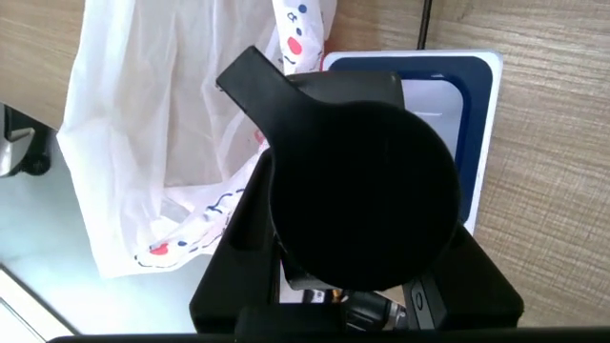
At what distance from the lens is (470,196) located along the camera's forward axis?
15.5 cm

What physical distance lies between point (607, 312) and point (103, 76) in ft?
1.357

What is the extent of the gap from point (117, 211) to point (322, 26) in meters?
0.211

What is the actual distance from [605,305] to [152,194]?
0.360m

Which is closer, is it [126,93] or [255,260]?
[255,260]

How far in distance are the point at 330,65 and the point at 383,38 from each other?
0.079 metres

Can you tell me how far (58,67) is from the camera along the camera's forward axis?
437 mm

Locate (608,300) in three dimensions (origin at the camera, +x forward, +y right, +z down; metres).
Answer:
(0.179, 0.176, 0.075)

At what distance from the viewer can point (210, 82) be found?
10.98 inches

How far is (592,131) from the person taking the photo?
17.8 cm

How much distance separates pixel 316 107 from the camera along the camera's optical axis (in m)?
0.067

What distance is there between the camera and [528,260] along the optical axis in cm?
19.5

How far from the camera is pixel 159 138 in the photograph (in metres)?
0.326

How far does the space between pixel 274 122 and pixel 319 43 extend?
0.124m

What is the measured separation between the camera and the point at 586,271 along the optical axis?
182 mm

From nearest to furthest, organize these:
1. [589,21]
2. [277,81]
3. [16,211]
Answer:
[277,81]
[589,21]
[16,211]

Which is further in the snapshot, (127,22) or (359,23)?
(127,22)

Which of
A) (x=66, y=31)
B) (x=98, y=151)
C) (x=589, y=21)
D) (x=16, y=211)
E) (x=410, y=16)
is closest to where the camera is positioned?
(x=589, y=21)

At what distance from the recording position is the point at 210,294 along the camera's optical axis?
0.070m

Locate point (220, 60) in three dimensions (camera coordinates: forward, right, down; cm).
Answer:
(27.2, -7.2, -9.7)

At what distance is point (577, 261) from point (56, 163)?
7.499 ft

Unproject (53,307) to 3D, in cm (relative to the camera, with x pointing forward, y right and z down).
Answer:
(192.7, -155.1, 85.2)

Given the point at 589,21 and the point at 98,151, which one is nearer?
the point at 589,21
